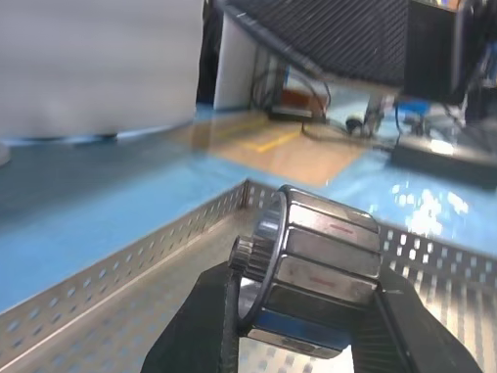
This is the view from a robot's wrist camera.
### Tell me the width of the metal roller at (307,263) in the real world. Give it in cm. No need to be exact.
3 centimetres

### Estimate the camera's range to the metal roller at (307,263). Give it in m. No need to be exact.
0.08 metres

